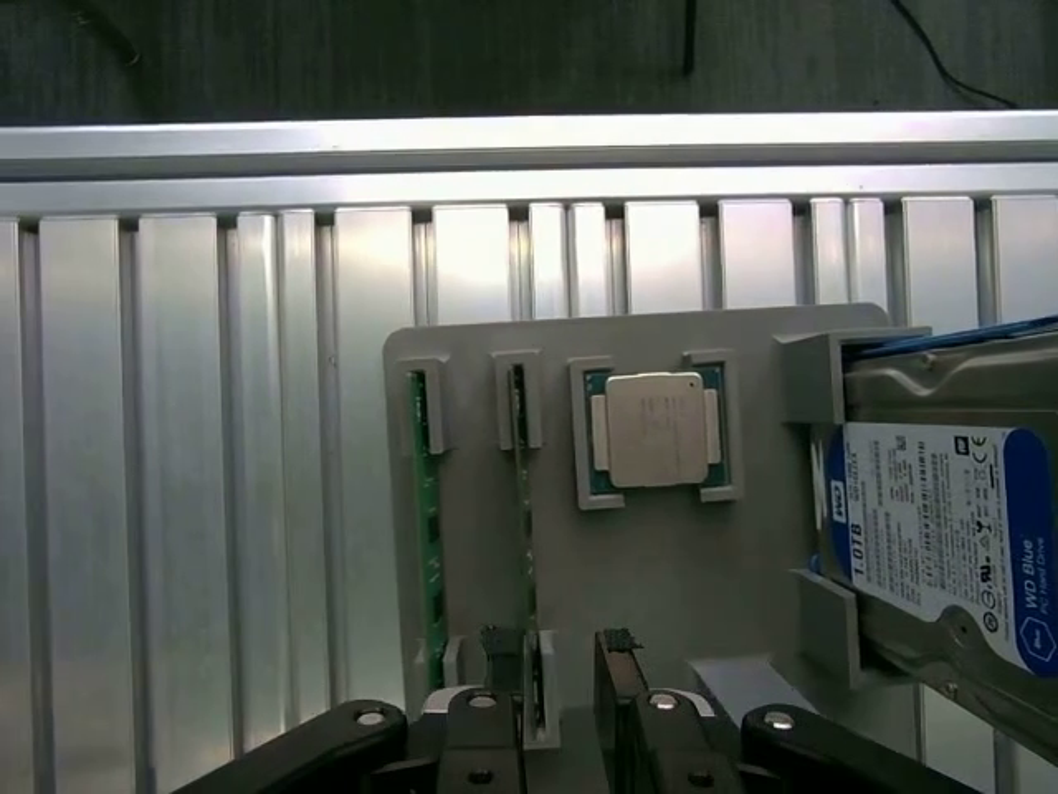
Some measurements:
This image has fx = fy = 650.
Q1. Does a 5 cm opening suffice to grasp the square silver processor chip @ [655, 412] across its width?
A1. yes

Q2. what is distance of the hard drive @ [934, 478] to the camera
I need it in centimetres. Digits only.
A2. 18.5

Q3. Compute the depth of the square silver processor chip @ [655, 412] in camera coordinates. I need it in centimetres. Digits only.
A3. 24.8

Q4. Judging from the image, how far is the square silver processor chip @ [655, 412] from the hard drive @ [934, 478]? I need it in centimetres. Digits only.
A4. 9.5

